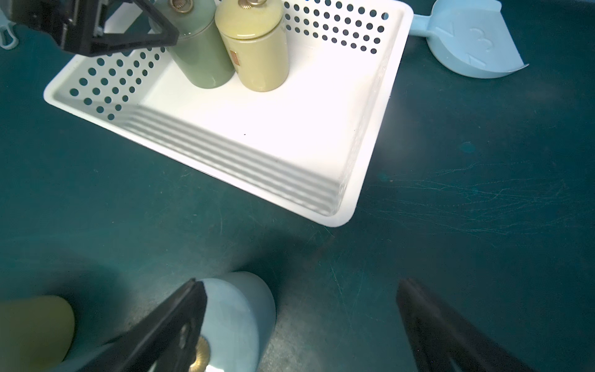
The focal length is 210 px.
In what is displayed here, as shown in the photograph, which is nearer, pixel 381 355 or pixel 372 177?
pixel 381 355

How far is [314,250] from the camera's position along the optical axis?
0.801 ft

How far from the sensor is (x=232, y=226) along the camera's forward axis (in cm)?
25.5

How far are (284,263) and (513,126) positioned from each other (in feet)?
1.17

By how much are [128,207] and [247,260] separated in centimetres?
16.8

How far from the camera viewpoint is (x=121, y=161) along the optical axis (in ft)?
0.93

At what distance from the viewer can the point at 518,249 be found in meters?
0.24

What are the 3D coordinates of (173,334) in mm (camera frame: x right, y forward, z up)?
(-44, 74, -52)

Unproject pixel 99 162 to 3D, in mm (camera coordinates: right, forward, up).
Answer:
(-272, 285, 20)

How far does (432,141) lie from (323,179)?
15.8 cm

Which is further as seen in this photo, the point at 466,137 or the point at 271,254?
the point at 466,137

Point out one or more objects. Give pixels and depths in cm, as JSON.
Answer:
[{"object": "white perforated basket", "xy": [257, 166], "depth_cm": 27.7}, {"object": "green tea canister", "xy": [202, 58], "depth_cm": 26.7}, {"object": "light-blue dustpan", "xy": [473, 41], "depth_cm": 32.4}, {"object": "grey-blue canister", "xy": [239, 309], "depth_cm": 14.8}, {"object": "yellow tea canister", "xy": [254, 51], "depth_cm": 24.5}]

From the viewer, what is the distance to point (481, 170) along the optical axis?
269 mm

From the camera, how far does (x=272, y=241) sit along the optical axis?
0.816ft

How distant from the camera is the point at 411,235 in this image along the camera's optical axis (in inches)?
9.70

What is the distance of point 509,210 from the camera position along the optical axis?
25.3 centimetres

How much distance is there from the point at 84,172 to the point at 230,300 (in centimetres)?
28.7

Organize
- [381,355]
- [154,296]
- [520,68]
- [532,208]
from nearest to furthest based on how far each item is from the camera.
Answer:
[381,355] < [154,296] < [532,208] < [520,68]
